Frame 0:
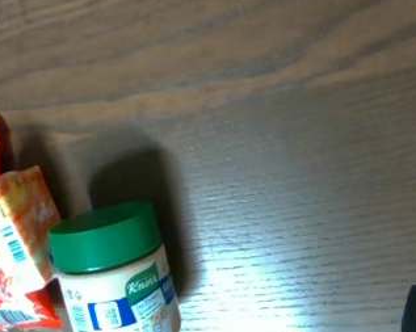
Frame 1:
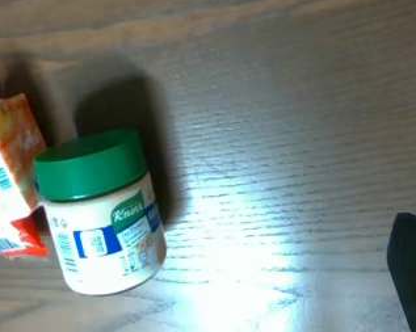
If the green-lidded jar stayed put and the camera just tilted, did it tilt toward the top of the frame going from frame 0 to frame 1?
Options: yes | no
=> no
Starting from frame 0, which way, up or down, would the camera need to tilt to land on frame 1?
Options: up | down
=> down
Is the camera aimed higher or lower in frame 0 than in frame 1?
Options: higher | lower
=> higher
